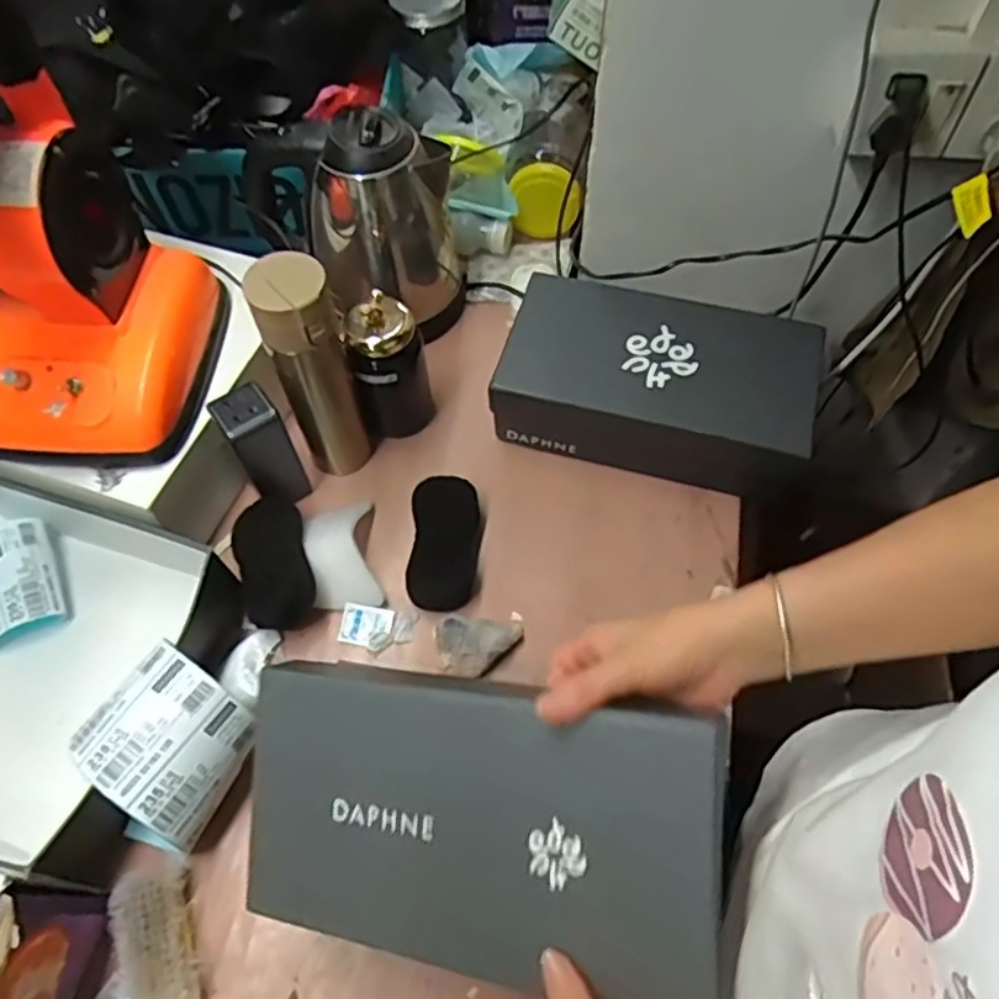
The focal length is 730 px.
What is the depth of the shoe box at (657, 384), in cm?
73.0
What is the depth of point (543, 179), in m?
0.84
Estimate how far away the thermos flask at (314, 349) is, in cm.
65.7
